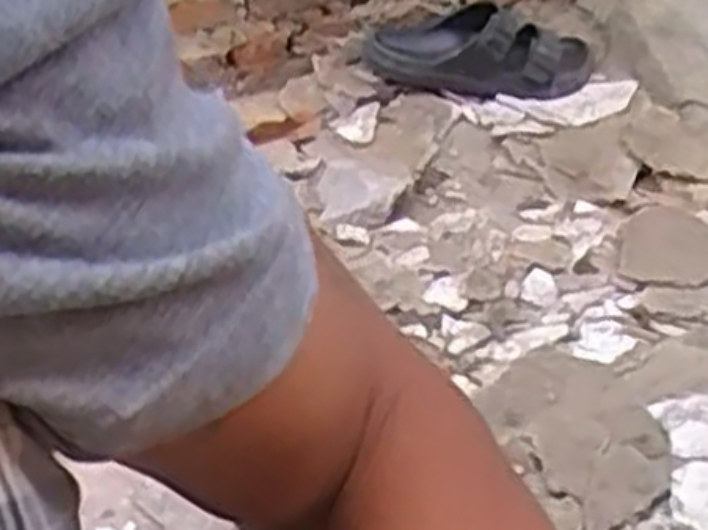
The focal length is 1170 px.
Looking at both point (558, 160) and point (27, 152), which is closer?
point (27, 152)

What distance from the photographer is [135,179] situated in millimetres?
218

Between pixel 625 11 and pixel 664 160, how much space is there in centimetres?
21.9

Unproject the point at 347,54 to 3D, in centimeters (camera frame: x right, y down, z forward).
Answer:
(-0.6, -22.8, 125.8)

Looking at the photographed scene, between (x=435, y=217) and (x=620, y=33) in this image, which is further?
(x=620, y=33)

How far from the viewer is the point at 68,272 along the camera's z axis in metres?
0.21

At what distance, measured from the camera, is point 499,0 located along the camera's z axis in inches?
51.85

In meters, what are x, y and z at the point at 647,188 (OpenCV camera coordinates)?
(0.292, -0.076, 1.143)

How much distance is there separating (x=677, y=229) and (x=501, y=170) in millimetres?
229

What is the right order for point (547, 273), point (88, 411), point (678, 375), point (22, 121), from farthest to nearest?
point (547, 273) > point (678, 375) > point (88, 411) > point (22, 121)

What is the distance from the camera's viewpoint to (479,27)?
1.28m

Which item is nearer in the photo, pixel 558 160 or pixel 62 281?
pixel 62 281

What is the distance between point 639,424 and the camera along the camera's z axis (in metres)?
0.81

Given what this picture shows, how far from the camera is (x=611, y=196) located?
1.11m

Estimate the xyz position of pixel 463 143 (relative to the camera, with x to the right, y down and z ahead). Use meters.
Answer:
(0.117, -0.129, 1.234)

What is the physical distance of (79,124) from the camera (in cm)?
21.1

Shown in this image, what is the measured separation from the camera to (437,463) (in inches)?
12.01

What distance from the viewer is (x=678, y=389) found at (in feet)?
2.72

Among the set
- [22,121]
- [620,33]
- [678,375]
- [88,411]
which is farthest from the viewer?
[620,33]

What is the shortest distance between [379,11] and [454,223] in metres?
0.29

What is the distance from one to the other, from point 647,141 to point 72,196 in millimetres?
1024

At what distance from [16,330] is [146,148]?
41 mm

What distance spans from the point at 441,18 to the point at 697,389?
0.61m
